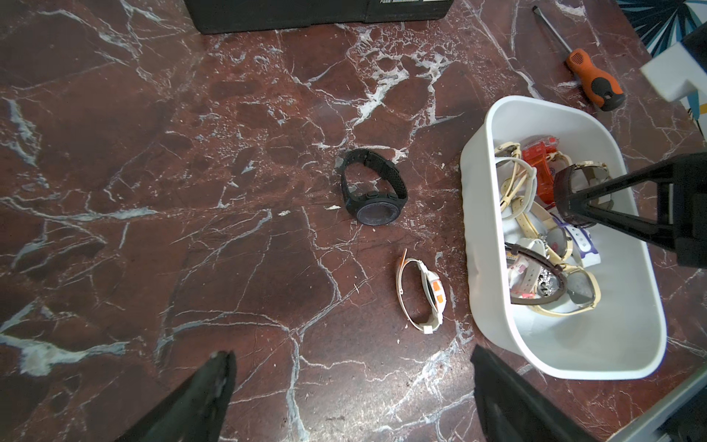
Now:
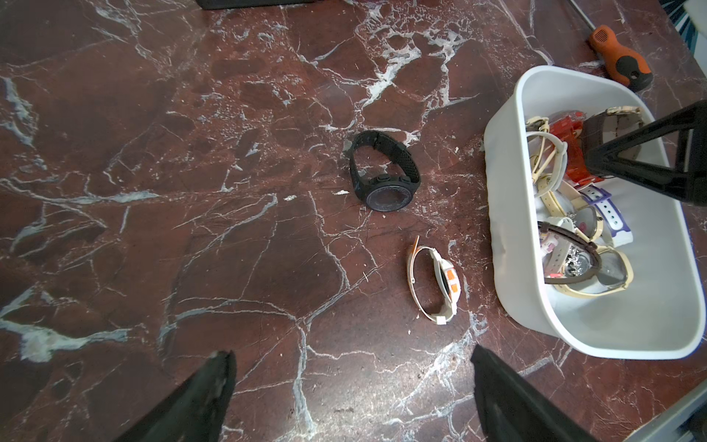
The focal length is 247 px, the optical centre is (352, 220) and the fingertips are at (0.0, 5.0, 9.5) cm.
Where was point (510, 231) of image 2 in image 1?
[482, 253]
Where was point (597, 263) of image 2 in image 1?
[563, 285]
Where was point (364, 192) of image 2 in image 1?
[355, 208]
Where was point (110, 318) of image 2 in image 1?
[109, 331]
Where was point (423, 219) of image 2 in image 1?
[411, 232]
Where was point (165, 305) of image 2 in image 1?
[162, 318]
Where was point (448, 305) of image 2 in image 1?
[435, 315]
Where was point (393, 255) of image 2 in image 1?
[382, 267]
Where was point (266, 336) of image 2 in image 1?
[260, 347]
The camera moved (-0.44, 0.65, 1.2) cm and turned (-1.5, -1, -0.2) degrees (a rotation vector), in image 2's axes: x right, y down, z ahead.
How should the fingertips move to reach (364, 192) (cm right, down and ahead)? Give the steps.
In image 1: (355, 208)
Lens distortion: small, but non-square pixels can throw off triangulation
Depth by eye ≈ 21.8 cm
Right of the camera ≈ 1.0 cm
Down from the camera ≈ -2.3 cm
Offset = (right, down, depth) − fingertips = (1.0, -2.3, 21.8) − (0.0, 5.0, 9.5) = (1.0, -7.3, 12.3) cm
Is that point where the fingertips would close? no
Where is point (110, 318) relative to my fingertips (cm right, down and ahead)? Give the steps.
In image 1: (109, 331)
Lens distortion: small, but non-square pixels can throw off triangulation
Depth by eye ≈ 18.8 cm
Right of the camera ≈ -18.5 cm
Down from the camera ≈ 7.0 cm
Offset = (right, down, depth) − fingertips = (-18.5, 7.0, 18.8) − (0.0, 5.0, 9.5) = (-18.5, 2.0, 9.3) cm
Is that point where the fingertips would close? no
